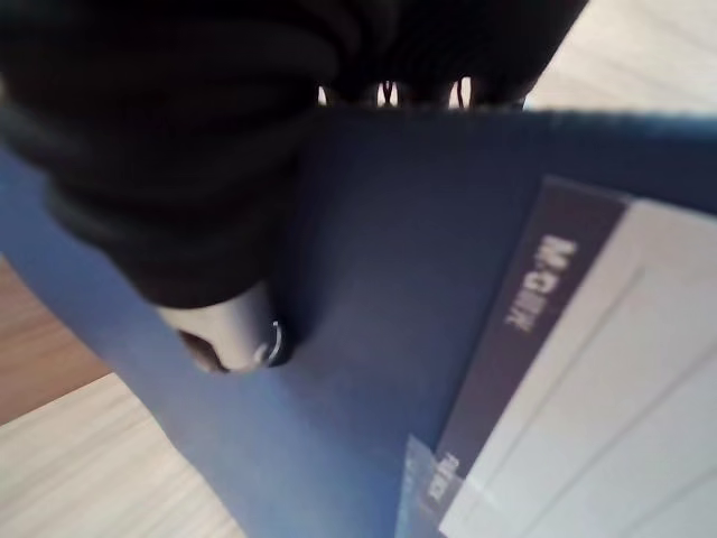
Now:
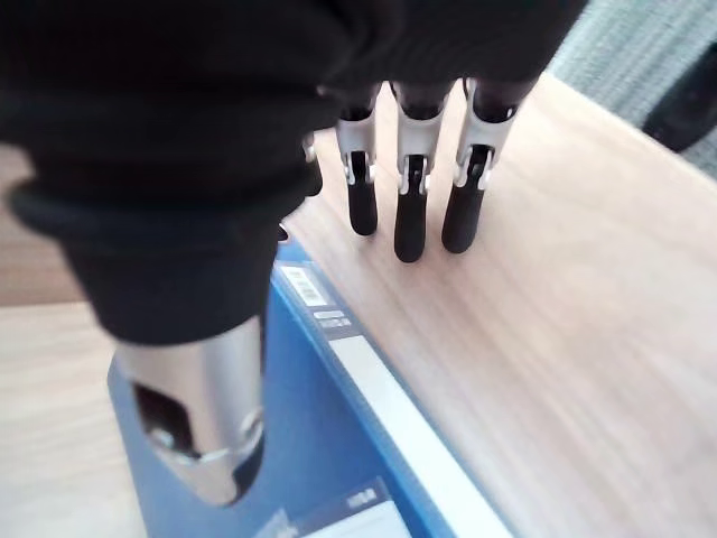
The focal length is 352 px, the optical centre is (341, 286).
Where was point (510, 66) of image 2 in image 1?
on the gripper
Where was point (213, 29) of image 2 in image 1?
on the gripper
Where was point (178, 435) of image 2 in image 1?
on the gripper
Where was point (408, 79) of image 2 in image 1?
on the gripper
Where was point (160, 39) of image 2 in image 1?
on the gripper
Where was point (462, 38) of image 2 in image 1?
on the gripper
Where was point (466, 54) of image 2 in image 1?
on the gripper
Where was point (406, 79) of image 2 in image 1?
on the gripper
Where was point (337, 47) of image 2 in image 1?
on the gripper
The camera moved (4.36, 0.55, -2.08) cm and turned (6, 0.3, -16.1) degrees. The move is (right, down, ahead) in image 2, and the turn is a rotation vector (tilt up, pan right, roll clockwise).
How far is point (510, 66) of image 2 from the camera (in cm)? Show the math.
Match in image 1: it moves with the camera, so can't triangulate
Estimated depth ~ 6.8 cm
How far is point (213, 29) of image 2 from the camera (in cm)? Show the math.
Match in image 1: it moves with the camera, so can't triangulate
Estimated depth ~ 3.9 cm
